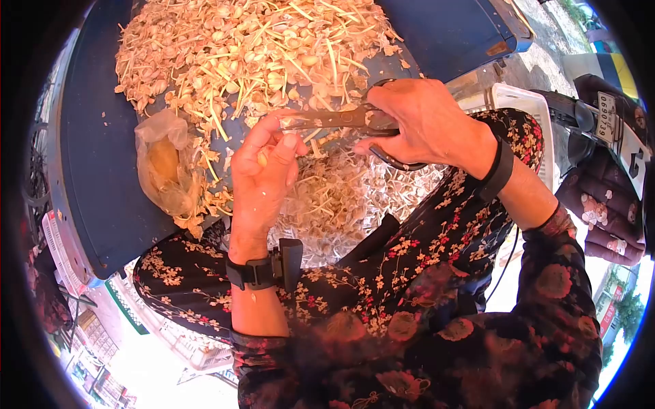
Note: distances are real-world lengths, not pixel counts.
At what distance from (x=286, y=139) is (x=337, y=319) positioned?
0.787 ft

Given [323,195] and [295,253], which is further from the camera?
[323,195]

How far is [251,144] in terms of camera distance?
0.188 metres

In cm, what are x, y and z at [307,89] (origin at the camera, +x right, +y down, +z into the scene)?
(-6.0, -21.7, 33.3)

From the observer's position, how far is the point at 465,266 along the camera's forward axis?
0.275m

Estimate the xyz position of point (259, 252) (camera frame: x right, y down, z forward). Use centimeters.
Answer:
(-9.0, 4.9, 22.0)

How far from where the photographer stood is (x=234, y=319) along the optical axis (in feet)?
0.698

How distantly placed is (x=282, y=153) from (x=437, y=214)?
233mm

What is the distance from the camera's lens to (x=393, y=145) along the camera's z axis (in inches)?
8.04

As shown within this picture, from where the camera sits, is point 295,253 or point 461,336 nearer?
point 461,336

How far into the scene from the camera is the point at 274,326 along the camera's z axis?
0.762 feet

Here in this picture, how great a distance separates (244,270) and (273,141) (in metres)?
0.144

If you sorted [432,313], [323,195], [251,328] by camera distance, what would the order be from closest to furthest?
1. [251,328]
2. [432,313]
3. [323,195]

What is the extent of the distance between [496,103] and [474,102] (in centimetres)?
8.7

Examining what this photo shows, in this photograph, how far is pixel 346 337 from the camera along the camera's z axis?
24.8 centimetres

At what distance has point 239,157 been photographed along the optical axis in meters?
0.188

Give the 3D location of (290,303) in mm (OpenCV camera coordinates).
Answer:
(-75, 144, 288)

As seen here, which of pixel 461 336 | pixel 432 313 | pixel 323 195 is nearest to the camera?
pixel 461 336

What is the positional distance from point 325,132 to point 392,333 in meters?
0.330

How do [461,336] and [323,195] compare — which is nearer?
[461,336]

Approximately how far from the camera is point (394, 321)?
238 millimetres

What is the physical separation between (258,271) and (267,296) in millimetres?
38

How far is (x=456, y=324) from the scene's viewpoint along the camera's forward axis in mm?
185
